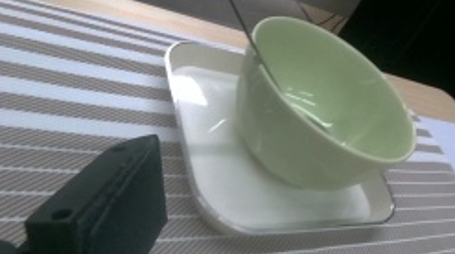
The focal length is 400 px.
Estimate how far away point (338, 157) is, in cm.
20.8
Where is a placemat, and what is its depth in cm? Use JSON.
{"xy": [30, 83], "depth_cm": 21.2}
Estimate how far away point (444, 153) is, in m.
0.422
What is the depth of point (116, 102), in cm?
23.5
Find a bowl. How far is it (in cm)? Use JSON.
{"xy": [310, 151], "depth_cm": 21.2}
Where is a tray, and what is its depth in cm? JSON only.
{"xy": [247, 203], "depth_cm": 23.2}
